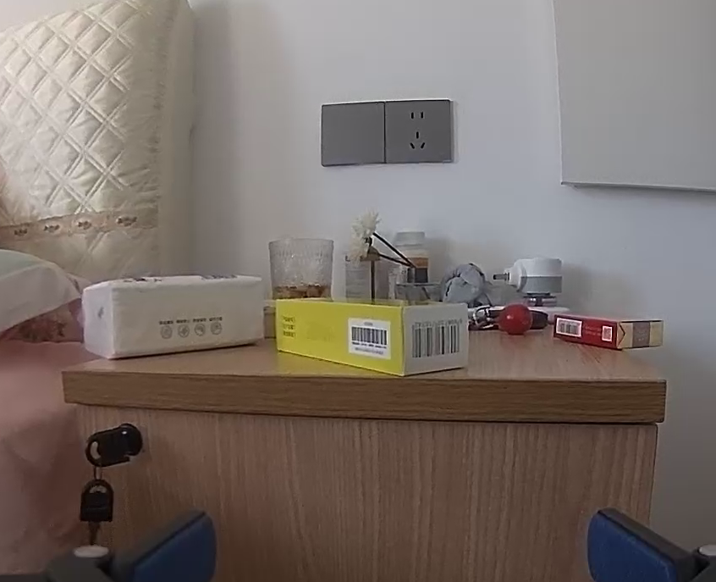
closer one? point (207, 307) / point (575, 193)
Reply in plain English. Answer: Between point (207, 307) and point (575, 193), the lens is nearest to point (207, 307).
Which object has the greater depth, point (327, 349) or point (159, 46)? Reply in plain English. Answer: Seen from the camera, of point (327, 349) and point (159, 46) the further one is point (159, 46).
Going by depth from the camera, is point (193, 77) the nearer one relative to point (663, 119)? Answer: no
